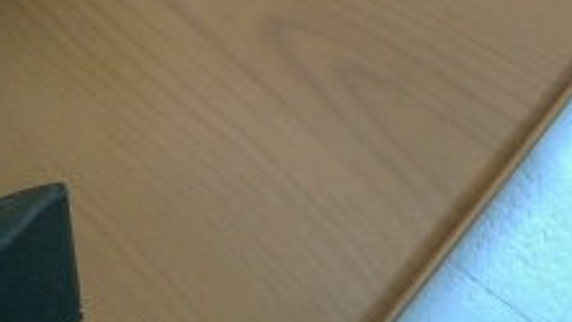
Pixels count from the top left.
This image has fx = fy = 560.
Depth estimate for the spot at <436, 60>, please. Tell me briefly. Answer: The depth is 21.2cm.
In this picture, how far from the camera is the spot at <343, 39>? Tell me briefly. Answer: 22.1cm, roughly.
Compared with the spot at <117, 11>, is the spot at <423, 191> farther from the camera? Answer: no
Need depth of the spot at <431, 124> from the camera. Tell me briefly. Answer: 19.9cm.
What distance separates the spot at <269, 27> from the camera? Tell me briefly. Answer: Estimated at 22.8cm.
